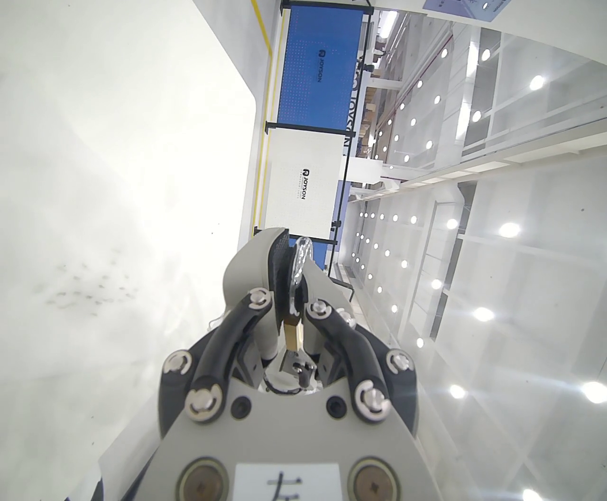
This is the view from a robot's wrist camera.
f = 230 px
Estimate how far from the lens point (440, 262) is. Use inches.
Estimated at 200.2 inches.
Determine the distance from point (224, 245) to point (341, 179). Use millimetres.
Close to 2640 millimetres.
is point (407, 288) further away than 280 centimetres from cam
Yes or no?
yes
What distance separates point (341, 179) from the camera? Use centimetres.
Somewhere near 291.6 centimetres.
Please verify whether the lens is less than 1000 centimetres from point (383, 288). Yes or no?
yes
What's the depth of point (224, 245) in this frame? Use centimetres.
Estimated at 55.9 centimetres.
